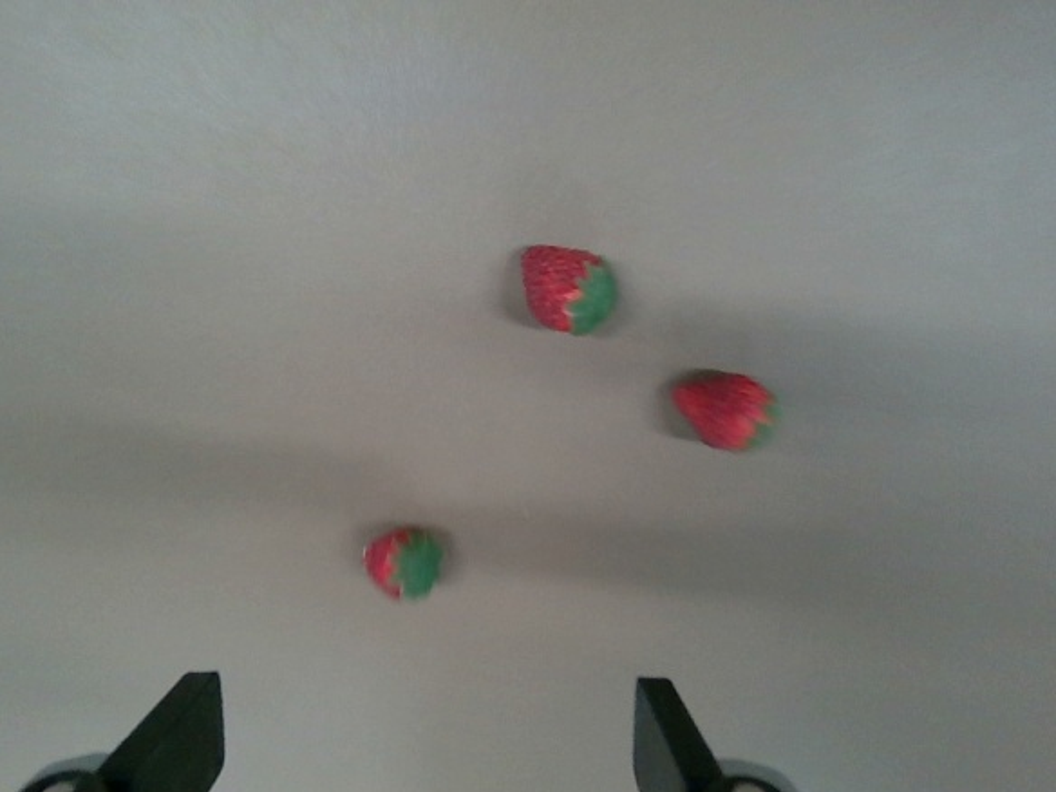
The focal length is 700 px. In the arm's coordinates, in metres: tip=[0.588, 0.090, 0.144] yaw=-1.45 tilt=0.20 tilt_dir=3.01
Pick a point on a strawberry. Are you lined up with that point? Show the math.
Strawberry: at (572, 290)
Going straight down, the gripper lands at: (470, 466)
Offset right in the image ≈ 0.039 m
Offset up in the image ≈ 0.080 m
Image right, in the arm's axes = (cos(yaw), sin(yaw)) = (cos(-1.45), sin(-1.45)) = (0.121, -0.993)
Image up, in the arm's axes = (-sin(yaw), cos(yaw)) = (0.993, 0.121)
Move = offset right × image right + offset up × image up = 0.039 × (0.121, -0.993) + 0.080 × (0.993, 0.121) = (0.084, -0.029) m
Goal = tip + move = (0.588, 0.090) + (0.084, -0.029) = (0.672, 0.061) m
Distance to move = √(0.084² + (-0.029)²) = 0.089 m
Lined up (within 0.02 m)? 0.089 ≥ 0.02, so no
